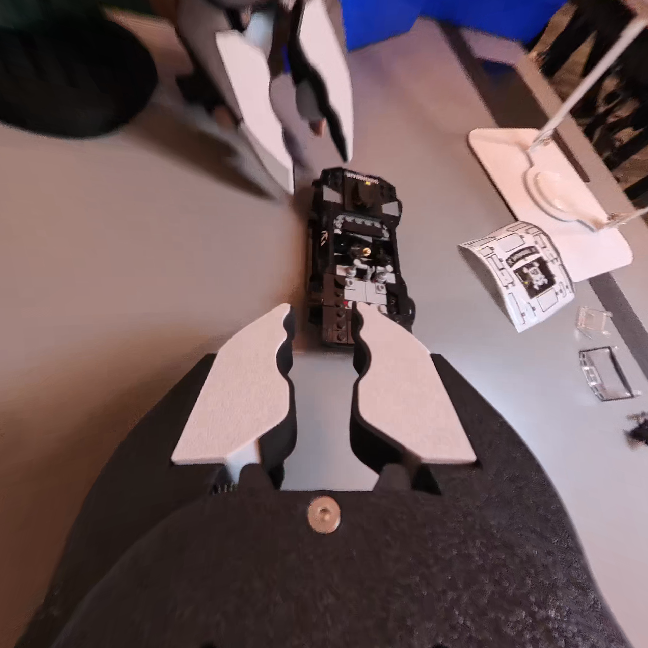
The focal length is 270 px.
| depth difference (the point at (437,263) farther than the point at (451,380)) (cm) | 17 |
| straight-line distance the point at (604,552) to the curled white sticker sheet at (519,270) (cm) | 23 |
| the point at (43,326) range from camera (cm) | 15 |
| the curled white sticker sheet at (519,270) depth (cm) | 27 |
